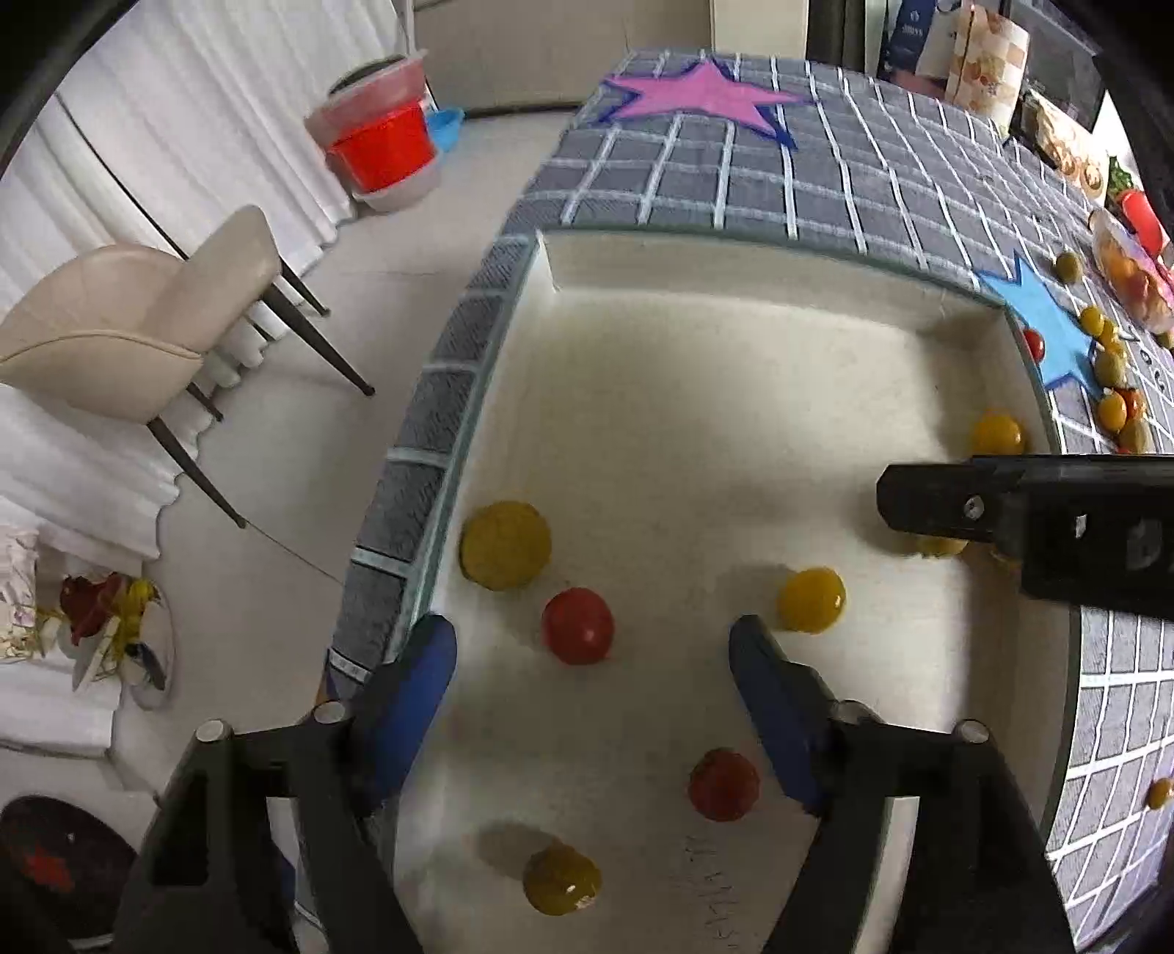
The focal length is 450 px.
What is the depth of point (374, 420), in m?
0.885
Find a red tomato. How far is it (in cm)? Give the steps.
Position in the image: (577, 626)
Edges: (578, 587), (578, 665)
Apparent size = 665 - 587 = 78 px
Real size ≈ 2.2 cm
Depth = focal length * real size / apparent size = 450 * 2.2 / 78 = 12.7 cm
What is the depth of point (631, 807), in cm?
11.4
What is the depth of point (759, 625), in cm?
10.4
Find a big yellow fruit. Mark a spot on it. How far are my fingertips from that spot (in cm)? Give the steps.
Where the fingertips would meet: at (590, 618), depth ≈ 13.1 cm
Big yellow fruit: at (505, 544), depth ≈ 12.8 cm
Ahead = object depth - fingertip depth = 12.8 - 13.1 = -0.3 cm
Right of the fingertips ≈ -2.4 cm
Down from the fingertips ≈ -2.2 cm
Straight-line distance = sqrt(ahead^2 + right^2 + down^2) = sqrt((-0.3)^2 + (-2.4)^2 + (-2.2)^2) = 3.3 cm
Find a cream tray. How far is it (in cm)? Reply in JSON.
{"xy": [734, 322], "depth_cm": 16.9}
